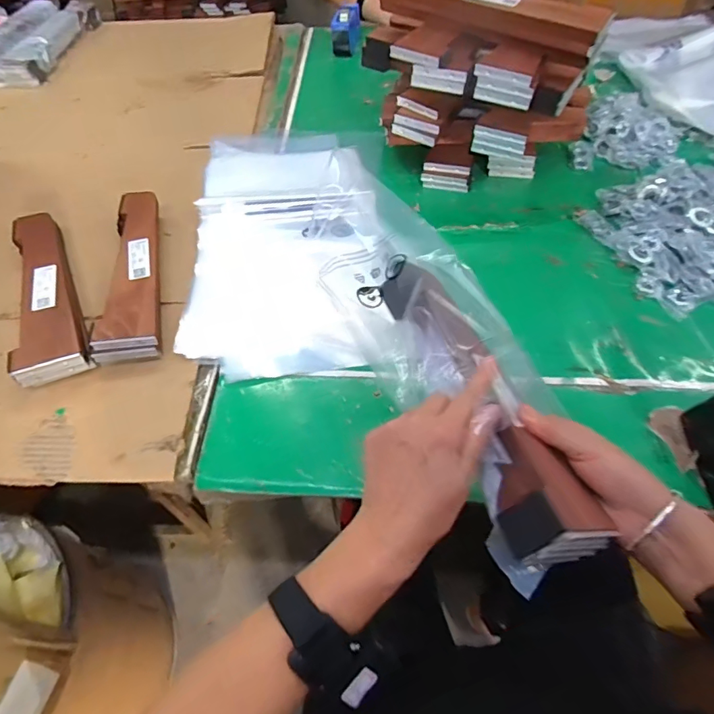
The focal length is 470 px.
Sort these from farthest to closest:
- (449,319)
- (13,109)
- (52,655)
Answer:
(13,109)
(52,655)
(449,319)

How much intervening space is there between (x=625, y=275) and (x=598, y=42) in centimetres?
31.0

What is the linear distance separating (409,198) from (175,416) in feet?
1.69

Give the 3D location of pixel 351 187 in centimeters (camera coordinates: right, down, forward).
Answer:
(-0.9, -22.6, 60.6)

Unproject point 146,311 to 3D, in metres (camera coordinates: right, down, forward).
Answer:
(-0.279, -0.062, 0.612)

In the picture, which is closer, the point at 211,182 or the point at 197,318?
the point at 197,318

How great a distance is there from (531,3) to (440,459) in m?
0.62

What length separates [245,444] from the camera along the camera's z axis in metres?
0.57

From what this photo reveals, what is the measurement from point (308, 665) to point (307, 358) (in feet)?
1.16

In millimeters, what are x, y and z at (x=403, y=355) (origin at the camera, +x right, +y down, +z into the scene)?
(44, -4, 459)

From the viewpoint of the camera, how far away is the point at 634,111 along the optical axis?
2.719 feet

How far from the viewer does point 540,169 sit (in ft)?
2.64

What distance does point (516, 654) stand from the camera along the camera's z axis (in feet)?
1.62

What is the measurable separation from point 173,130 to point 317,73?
0.35 meters

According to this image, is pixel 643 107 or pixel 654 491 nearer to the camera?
pixel 654 491

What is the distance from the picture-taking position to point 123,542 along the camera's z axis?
1.06 meters

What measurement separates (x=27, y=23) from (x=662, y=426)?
1.48 meters

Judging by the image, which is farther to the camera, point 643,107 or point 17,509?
point 17,509

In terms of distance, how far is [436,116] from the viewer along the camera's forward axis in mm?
702

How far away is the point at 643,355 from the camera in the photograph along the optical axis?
630 mm

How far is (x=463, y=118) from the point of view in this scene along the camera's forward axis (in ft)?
2.50

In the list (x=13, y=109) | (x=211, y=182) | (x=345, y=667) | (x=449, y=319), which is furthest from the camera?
(x=13, y=109)

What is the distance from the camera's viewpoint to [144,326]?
1.956 ft
